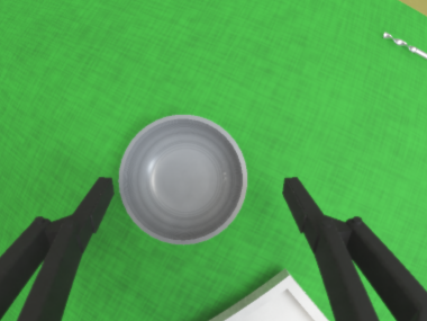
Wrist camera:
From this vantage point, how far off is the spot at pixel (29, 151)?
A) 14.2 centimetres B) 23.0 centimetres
B) 23.0 centimetres

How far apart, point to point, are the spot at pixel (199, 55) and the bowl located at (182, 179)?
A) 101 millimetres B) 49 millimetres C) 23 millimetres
A) 101 millimetres

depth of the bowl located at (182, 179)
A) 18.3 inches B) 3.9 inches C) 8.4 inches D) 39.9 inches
C) 8.4 inches

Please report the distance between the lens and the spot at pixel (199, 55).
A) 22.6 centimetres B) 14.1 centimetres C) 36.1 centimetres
A) 22.6 centimetres

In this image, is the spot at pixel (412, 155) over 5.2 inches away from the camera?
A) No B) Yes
B) Yes

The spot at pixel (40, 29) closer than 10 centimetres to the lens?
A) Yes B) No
B) No

